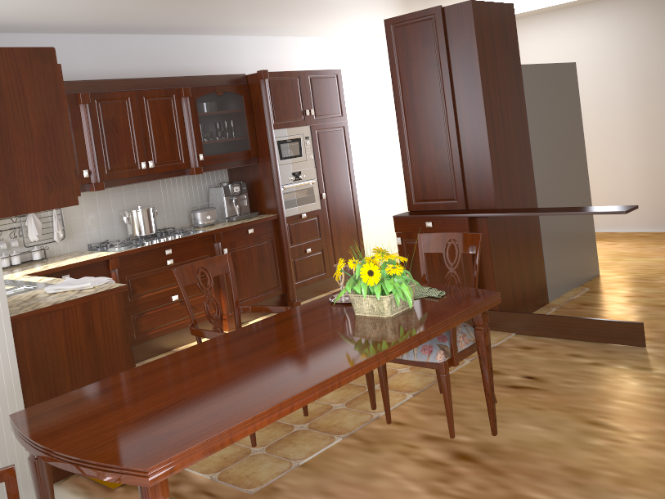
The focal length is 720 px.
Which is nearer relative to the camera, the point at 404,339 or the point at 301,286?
the point at 404,339

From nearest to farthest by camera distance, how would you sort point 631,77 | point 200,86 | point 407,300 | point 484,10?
1. point 407,300
2. point 484,10
3. point 200,86
4. point 631,77

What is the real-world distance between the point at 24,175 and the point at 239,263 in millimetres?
2631

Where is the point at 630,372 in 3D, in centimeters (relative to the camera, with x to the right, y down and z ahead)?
(157, 64, 385)

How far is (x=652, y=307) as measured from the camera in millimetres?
4881

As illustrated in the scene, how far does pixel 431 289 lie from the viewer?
295 cm

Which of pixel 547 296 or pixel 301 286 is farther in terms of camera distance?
pixel 301 286

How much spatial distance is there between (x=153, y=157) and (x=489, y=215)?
2.55 meters

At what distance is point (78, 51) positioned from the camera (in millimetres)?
5475

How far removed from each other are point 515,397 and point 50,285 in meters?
2.45

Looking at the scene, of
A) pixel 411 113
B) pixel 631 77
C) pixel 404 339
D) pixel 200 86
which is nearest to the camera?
pixel 404 339

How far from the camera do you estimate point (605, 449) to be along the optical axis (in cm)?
309

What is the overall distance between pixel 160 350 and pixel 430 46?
2.93 m

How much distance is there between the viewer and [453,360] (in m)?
2.91

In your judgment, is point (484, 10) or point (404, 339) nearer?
point (404, 339)

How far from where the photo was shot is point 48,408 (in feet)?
7.29

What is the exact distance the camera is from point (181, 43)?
613 cm

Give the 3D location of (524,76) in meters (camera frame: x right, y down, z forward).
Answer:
(1.39, -1.24, 5.07)

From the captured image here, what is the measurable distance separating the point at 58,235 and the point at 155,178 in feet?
2.59

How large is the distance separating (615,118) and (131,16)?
5.01 metres

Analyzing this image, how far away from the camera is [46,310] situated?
349 cm

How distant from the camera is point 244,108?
606 centimetres

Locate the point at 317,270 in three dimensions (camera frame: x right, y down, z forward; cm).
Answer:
(-13, 18, 656)
